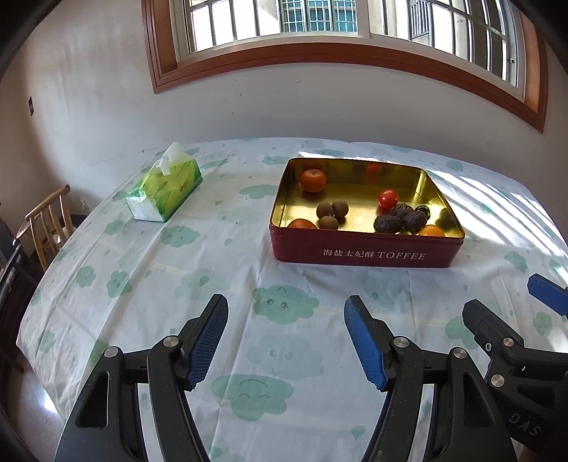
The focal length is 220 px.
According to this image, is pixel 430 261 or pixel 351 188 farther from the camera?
pixel 351 188

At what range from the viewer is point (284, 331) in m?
0.194

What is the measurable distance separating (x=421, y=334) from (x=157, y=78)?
1.006m

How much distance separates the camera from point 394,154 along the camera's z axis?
457 millimetres

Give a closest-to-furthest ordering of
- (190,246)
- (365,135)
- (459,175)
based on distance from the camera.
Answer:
1. (190,246)
2. (459,175)
3. (365,135)

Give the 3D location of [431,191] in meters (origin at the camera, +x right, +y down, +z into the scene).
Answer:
(0.232, -0.078, 0.284)

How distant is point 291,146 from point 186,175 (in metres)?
0.272

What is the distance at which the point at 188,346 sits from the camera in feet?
0.230

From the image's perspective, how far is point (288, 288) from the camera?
0.228 meters

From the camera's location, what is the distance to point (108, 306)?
21.3 cm

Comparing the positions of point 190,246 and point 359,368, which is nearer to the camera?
point 359,368

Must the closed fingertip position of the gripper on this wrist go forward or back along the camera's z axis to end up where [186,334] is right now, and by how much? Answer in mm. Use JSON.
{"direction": "back", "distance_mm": 54}

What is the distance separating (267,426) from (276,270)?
0.544 feet

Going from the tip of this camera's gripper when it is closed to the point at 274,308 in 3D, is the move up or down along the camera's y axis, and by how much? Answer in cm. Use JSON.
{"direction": "down", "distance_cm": 3.4}

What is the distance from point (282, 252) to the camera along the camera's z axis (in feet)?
0.802

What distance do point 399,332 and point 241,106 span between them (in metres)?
0.740

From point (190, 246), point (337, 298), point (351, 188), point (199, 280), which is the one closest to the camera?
point (337, 298)

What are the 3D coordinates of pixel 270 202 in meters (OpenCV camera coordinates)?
(-0.024, -0.060, 0.341)

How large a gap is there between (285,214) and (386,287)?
17.2 cm

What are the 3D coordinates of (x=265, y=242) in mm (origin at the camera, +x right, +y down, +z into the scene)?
(-26, 3, 278)

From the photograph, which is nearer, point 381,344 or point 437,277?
point 381,344

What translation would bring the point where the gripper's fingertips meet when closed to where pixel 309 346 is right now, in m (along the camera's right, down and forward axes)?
(0.022, 0.062, 0.051)

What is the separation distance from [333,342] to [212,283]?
0.146 metres

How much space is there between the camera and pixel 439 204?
261mm

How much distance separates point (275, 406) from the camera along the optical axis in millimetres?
143

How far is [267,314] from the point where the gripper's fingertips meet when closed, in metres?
0.089

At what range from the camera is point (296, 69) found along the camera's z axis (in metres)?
0.504
